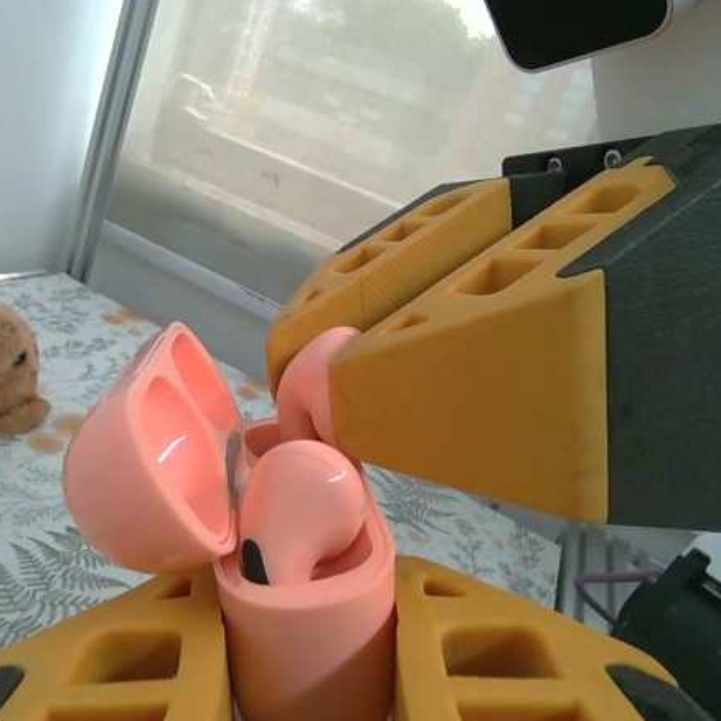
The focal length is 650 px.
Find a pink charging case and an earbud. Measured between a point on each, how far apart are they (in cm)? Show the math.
Pink charging case: at (159, 459), depth: about 7.0 cm
Earbud: at (304, 495), depth: about 7.2 cm
Gap in the image plane: about 1.6 cm
Depth gap = 7.2 - 7.0 = 0.2 cm
Distance = sqrt(gap in the image plane^2 + depth gap^2) = sqrt(1.6^2 + 0.2^2) = 1.6 cm
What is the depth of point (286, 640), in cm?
6.7
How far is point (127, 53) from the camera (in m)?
0.818
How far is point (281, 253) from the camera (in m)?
0.871
